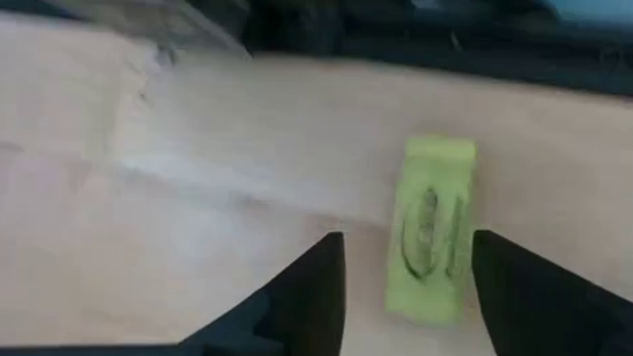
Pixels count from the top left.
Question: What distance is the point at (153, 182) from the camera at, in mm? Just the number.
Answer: 151

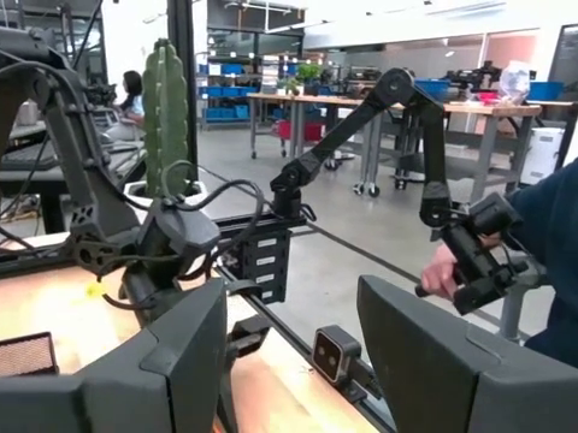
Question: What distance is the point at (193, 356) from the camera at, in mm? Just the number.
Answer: 69

